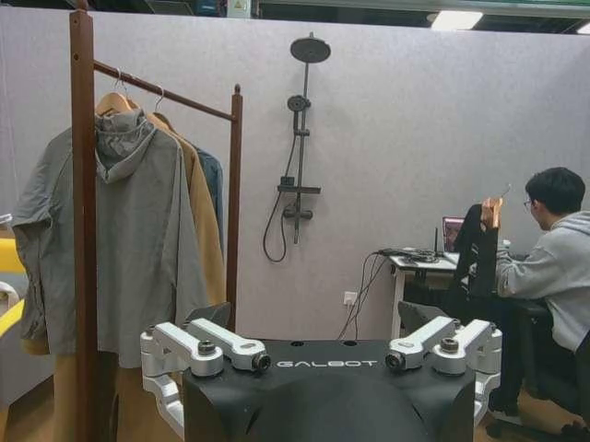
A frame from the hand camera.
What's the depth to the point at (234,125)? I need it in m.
It's about 1.599 m away.
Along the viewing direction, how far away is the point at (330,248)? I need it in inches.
It's about 98.0 in away.
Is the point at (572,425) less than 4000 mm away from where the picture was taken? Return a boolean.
true
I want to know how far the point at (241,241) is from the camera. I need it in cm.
247.0 cm, roughly.
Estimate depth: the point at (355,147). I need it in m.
That's 2.418 m.
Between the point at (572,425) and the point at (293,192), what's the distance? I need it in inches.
It comes to 74.5 in.
